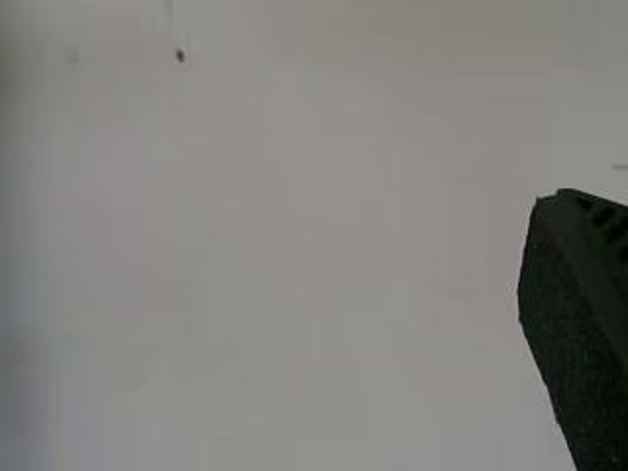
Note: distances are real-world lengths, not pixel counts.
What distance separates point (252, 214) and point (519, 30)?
18.7 centimetres

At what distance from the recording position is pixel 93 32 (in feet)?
1.341

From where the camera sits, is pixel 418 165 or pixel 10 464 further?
pixel 418 165

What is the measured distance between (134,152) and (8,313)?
100mm

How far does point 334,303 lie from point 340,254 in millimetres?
25

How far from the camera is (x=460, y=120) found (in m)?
0.416

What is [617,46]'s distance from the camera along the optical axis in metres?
0.433

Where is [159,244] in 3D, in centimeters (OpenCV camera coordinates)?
(-7.8, 0.4, 38.9)

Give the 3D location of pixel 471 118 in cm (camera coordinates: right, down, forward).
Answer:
(8.7, -6.4, 41.7)

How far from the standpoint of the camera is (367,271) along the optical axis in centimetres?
39.6

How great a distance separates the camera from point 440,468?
38.0 cm

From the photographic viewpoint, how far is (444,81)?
420 mm

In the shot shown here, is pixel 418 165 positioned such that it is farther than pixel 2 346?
Yes

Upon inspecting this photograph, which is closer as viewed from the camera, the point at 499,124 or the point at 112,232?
the point at 112,232

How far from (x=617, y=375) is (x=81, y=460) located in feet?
1.071

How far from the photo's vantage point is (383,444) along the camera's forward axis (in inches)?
14.95

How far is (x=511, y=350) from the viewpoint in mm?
394

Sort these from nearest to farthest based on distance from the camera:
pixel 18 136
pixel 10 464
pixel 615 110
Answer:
pixel 10 464, pixel 18 136, pixel 615 110

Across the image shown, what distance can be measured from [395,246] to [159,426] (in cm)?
14.5

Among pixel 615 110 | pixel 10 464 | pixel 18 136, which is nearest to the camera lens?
pixel 10 464

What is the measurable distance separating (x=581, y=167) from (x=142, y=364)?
0.826 feet

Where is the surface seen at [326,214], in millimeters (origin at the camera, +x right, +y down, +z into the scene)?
(7, -11, 400)

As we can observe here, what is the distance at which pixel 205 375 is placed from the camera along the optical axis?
0.378m
